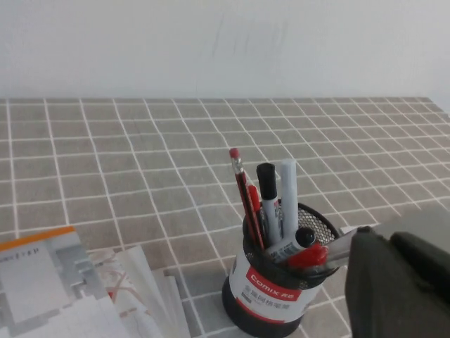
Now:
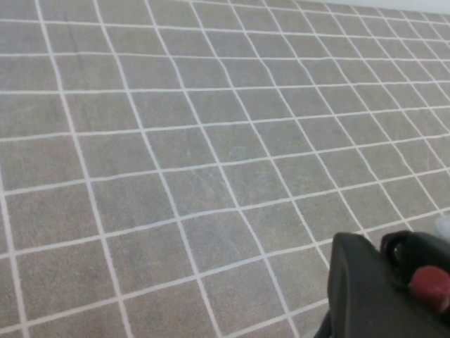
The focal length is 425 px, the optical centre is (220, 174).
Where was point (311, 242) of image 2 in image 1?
hidden
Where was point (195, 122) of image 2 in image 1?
[206, 164]
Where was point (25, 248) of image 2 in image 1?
[120, 216]
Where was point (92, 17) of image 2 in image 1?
[147, 116]
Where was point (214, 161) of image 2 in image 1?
[217, 182]
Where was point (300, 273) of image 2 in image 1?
hidden
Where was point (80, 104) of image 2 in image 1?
[143, 157]
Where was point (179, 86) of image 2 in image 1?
[196, 147]
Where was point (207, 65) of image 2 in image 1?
[212, 136]
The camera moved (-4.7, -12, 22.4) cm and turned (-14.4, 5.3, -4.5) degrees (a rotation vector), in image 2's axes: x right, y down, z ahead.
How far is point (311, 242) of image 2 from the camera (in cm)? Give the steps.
Match in image 1: hidden, so can't triangulate
Estimated depth ≈ 30.1 cm
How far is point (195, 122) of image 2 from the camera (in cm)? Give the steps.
Match in image 1: (206, 164)
Lens distortion: small
With the camera's turn undone = (206, 164) rotated by (14.4, -5.3, 4.5) degrees = (170, 51)
Shift in y = 51 − 122 = -71 px
Pixels from centre = 51 − 174 = -123 px
Depth = (focal length × move down − pixels from centre × move ahead) ÷ shift = (425 × (-12) − (-123) × 22.4) ÷ (-71) = (-5100 − (-2755.2)) ÷ (-71) = -2344.8 ÷ (-71) = 33.0 cm
